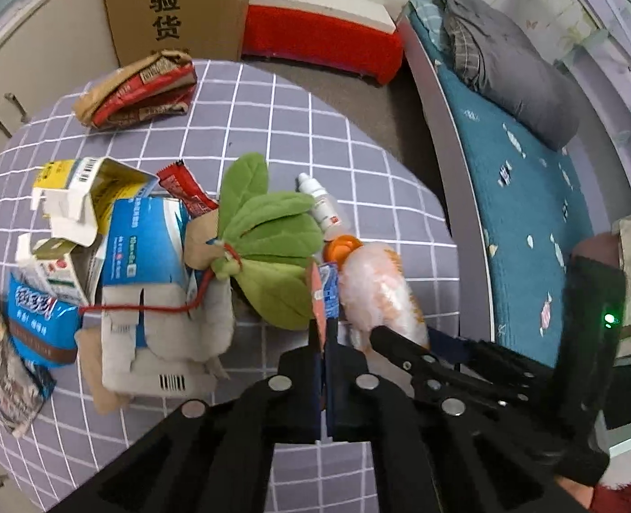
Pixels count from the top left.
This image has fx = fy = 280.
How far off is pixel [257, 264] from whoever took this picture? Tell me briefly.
Around 15.6 centimetres.

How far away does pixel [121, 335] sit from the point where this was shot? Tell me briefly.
Looks like 11.6 centimetres.

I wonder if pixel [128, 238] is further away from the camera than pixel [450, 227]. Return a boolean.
false

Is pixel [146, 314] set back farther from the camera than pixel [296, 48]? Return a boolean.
false

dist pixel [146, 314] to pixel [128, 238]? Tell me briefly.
About 4.6 centimetres, straight-line.

